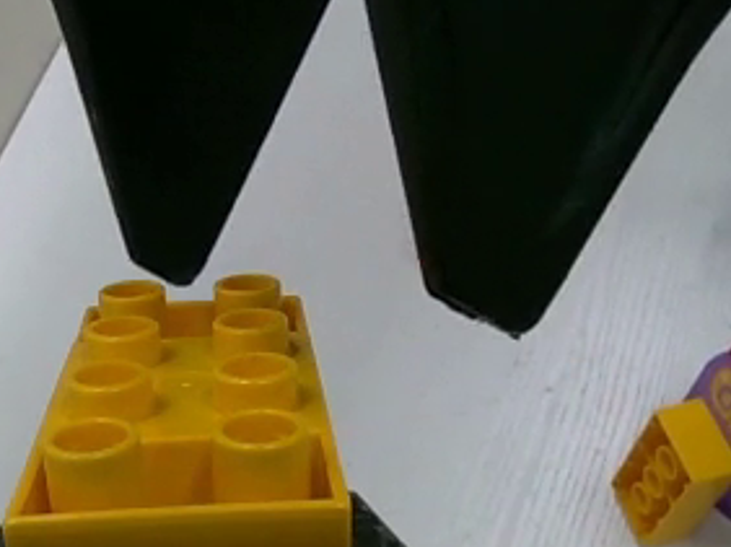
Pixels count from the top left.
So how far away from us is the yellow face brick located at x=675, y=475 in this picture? Looks like 37.7 centimeters.
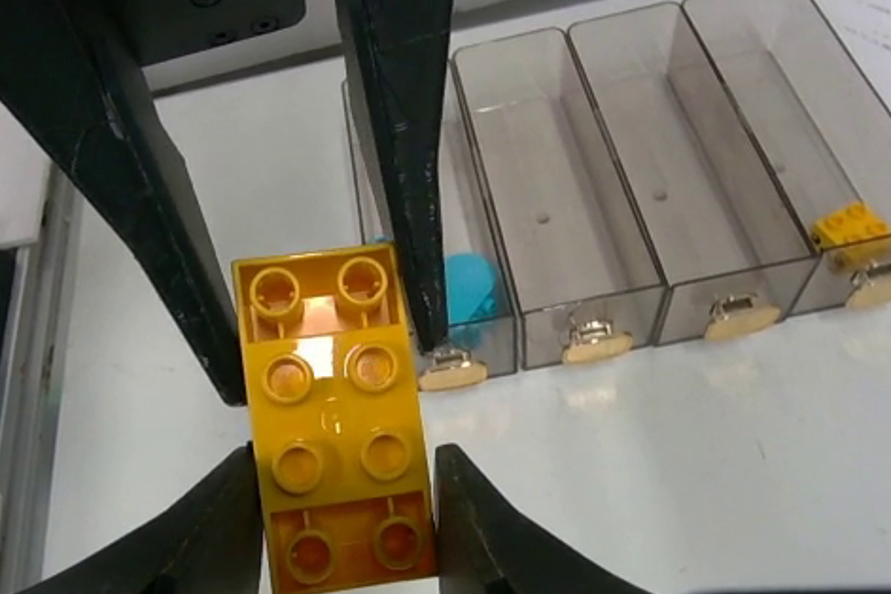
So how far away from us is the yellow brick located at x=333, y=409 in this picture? Looks like 14.1 centimeters.
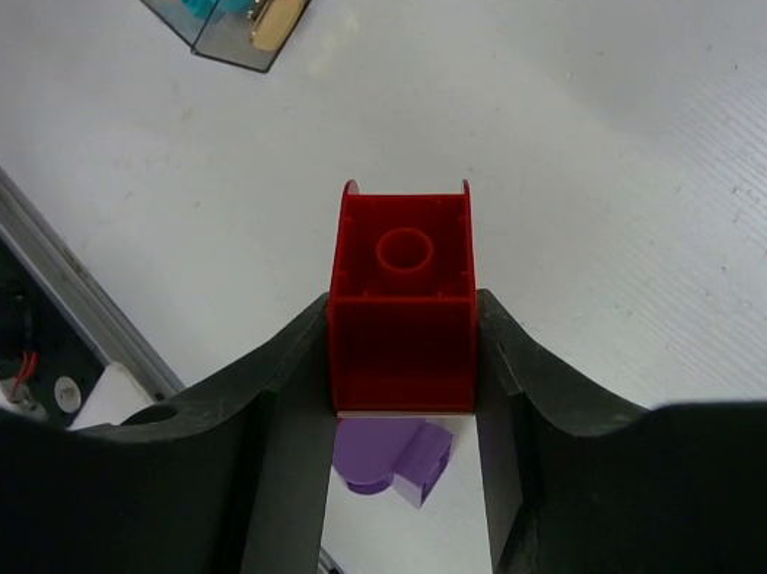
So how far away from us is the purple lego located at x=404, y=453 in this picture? Looks like 30.6 centimeters.
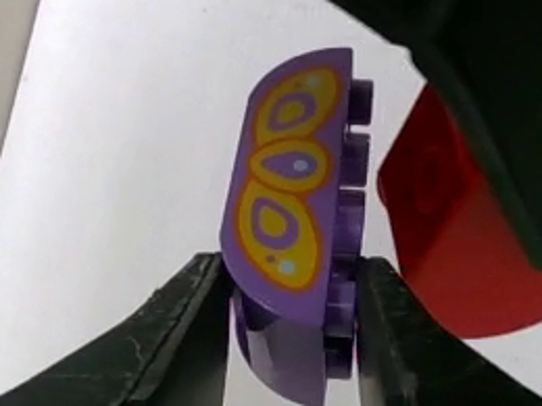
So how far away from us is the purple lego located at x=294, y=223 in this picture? Looks like 13.5 centimeters.
